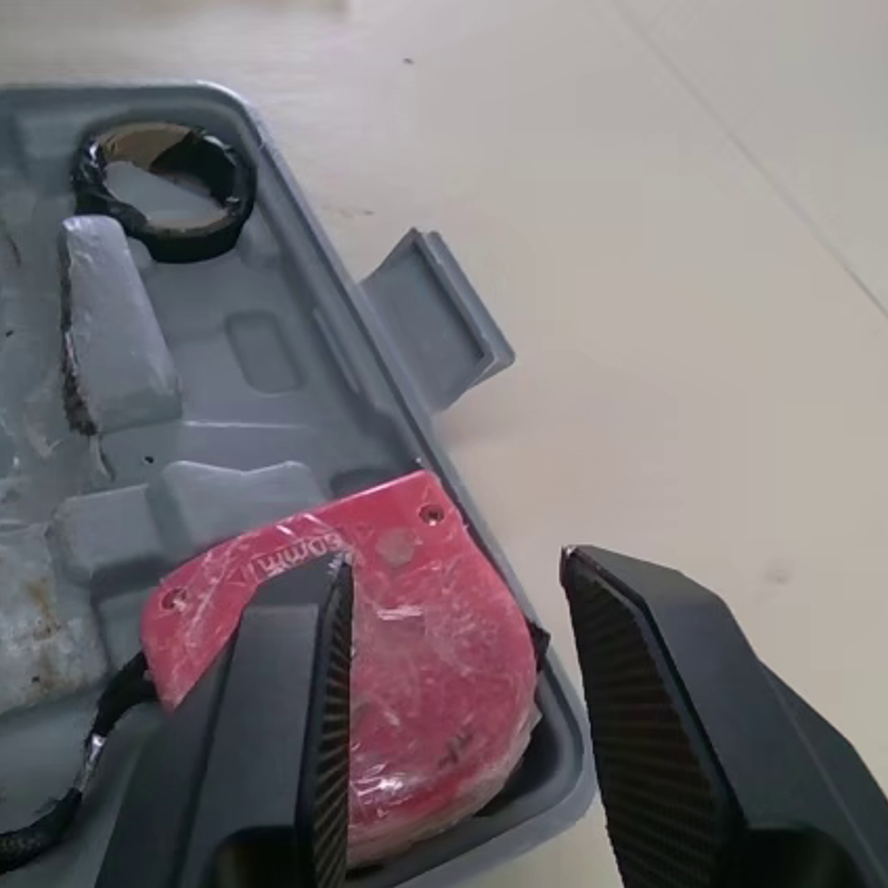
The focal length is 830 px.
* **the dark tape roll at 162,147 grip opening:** 42 millimetres
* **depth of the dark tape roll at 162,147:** 210 millimetres
